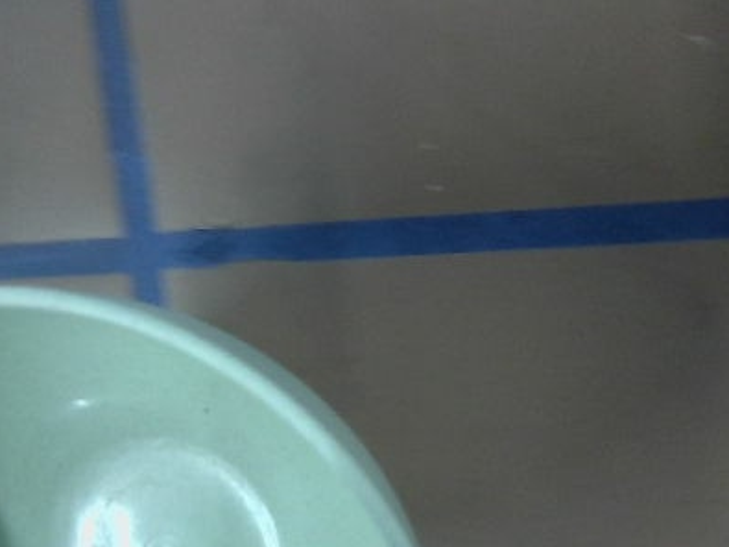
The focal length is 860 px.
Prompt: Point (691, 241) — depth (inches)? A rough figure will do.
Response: About 9 inches from the camera.

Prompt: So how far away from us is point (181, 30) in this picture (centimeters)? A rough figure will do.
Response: It's 24 centimeters away.

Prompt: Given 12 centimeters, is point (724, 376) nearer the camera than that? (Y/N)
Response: N

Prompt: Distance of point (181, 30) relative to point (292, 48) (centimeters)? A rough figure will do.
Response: roughly 3 centimeters

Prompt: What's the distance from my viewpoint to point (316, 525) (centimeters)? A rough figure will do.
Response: It's 18 centimeters away.

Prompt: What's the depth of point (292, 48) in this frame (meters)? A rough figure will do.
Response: About 0.23 meters from the camera.

